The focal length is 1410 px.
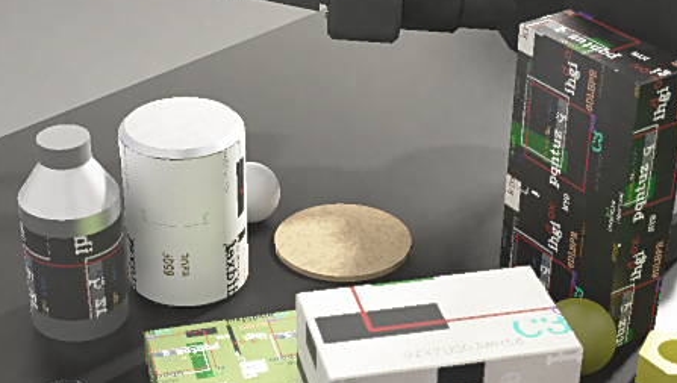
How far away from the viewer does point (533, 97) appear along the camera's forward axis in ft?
2.649

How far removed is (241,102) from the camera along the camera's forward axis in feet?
3.579

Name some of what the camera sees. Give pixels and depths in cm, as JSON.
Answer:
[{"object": "coaster", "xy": [343, 242], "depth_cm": 90.9}, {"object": "bottle", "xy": [73, 239], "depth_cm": 78.4}]

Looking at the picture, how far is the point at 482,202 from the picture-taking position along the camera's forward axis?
3.162ft

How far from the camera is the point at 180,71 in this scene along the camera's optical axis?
3.731 feet

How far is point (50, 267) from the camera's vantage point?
31.25 inches

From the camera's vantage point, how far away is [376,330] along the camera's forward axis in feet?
1.825

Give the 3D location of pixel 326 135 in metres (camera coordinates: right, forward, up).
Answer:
(-0.009, 1.045, 0.041)

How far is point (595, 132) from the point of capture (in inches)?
30.38

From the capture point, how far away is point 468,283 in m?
0.586

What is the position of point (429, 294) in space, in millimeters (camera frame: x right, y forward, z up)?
(37, 579, -42)

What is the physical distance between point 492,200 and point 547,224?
5.44 inches
